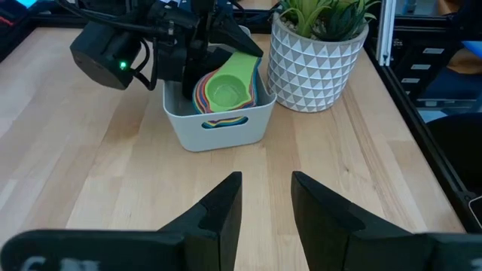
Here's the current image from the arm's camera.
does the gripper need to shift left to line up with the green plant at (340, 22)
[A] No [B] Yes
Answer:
A
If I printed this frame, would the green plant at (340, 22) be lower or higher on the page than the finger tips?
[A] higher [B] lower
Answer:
A
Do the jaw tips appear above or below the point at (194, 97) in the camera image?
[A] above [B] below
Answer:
B
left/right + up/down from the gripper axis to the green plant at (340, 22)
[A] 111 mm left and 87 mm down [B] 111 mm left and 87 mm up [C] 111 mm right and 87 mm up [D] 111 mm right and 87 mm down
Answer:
C
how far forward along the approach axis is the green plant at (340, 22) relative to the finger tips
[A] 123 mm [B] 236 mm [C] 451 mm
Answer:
B
